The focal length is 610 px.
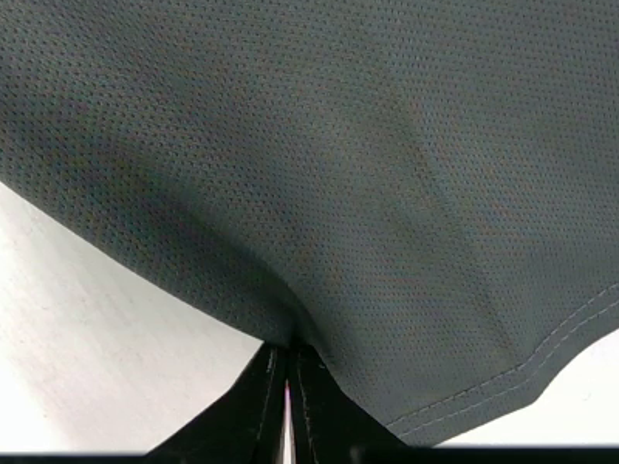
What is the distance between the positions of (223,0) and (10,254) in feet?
0.253

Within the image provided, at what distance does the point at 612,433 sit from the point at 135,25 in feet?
0.637

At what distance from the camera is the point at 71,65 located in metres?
0.112

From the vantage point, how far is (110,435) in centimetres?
17.6

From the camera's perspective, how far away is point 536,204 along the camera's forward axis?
14.9 cm

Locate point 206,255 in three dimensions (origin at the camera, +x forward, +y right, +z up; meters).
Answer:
(0.135, -0.023, -0.005)

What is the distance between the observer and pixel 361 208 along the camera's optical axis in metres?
0.142

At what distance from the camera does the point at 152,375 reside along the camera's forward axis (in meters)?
0.166

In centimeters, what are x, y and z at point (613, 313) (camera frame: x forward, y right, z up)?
(16.9, 8.4, -2.3)

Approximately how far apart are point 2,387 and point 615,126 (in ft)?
0.558

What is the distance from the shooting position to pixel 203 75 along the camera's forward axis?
122mm

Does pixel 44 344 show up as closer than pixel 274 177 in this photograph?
No

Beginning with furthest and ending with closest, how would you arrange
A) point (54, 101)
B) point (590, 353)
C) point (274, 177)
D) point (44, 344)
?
point (590, 353) > point (44, 344) > point (274, 177) > point (54, 101)

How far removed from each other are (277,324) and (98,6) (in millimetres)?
78

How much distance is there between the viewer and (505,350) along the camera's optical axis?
0.554 ft

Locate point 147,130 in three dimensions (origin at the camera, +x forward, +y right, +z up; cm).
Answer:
(12.1, -3.2, 2.0)

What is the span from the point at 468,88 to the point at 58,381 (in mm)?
129

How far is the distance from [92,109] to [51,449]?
112mm

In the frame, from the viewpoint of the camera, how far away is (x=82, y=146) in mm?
118

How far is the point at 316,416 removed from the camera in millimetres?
92

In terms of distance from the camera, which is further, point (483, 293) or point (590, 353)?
point (590, 353)

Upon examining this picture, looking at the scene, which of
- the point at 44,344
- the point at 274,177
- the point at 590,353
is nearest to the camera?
the point at 274,177

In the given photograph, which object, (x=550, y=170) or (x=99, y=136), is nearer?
(x=99, y=136)
